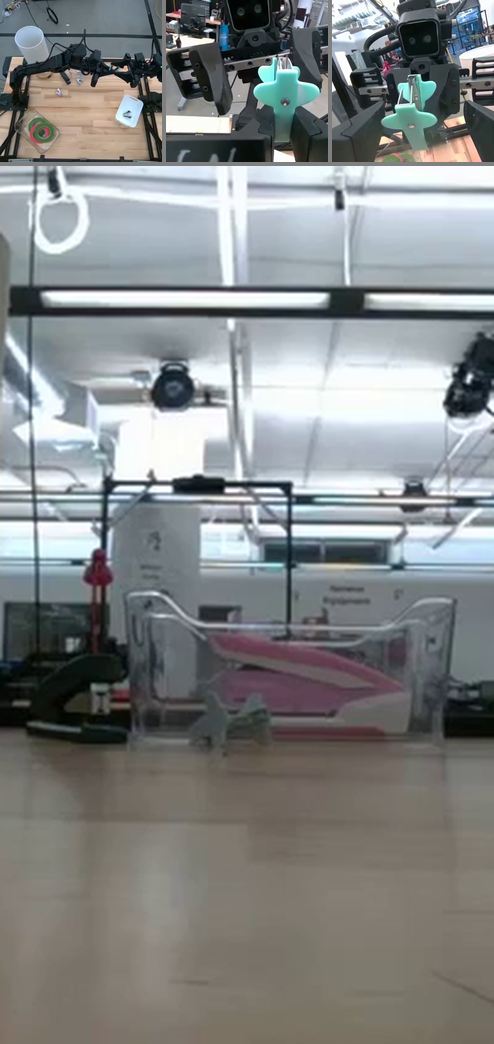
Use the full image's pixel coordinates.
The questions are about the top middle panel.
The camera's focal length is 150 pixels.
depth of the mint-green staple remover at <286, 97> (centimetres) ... 7.3
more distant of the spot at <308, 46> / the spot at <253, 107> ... spot at <253, 107>
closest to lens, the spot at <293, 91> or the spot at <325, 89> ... spot at <293, 91>
